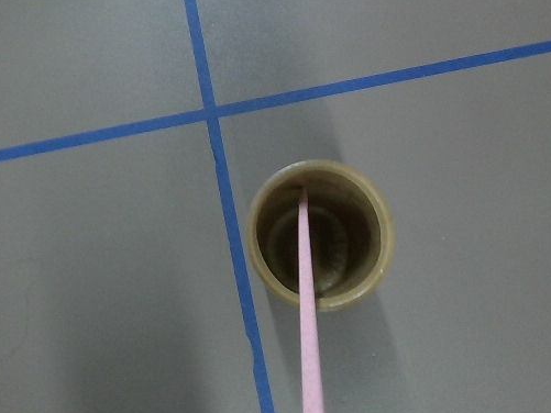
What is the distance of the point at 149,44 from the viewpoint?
16.98 inches

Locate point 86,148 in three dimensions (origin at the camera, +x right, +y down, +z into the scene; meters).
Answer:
(-0.156, -0.048, 0.419)

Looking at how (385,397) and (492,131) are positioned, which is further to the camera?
(492,131)

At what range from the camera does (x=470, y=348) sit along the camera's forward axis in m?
0.396

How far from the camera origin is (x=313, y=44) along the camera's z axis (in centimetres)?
43.1

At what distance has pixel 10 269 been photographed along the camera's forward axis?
0.405 m

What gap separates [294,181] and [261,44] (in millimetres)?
171

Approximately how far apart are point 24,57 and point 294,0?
0.237m

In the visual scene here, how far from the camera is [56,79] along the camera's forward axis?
42.7 cm

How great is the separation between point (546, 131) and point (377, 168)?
0.472 feet

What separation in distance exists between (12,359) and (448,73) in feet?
1.376

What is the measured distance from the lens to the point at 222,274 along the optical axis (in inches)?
15.92

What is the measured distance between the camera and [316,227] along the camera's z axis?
38.0cm

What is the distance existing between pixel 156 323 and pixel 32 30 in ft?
0.894

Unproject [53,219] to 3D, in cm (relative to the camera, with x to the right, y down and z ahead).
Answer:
(-17.9, 1.0, 41.1)

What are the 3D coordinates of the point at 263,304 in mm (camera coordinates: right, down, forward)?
(-9, 77, 401)

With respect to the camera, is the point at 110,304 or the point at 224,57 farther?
the point at 224,57

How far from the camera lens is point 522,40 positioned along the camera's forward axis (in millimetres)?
430

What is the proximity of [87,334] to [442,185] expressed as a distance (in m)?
0.305

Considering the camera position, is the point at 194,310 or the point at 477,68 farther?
the point at 477,68

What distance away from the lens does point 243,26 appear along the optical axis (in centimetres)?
43.3
